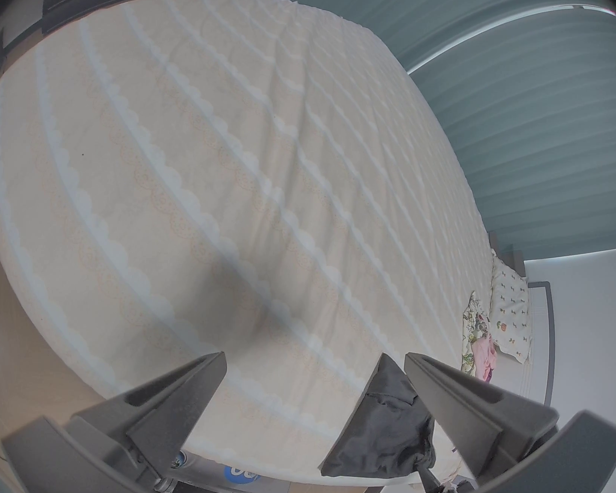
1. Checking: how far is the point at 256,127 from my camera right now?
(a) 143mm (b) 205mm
b
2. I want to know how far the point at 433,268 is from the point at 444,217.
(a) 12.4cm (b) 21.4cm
b
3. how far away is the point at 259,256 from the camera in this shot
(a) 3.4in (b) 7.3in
b
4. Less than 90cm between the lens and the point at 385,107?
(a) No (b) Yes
b
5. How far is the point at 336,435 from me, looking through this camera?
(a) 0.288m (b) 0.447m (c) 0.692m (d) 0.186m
d
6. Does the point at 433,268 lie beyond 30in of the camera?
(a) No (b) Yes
a
